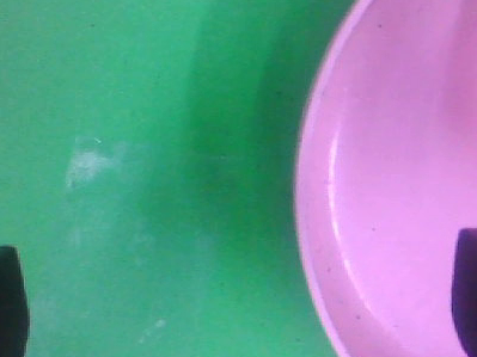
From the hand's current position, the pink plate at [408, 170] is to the right.
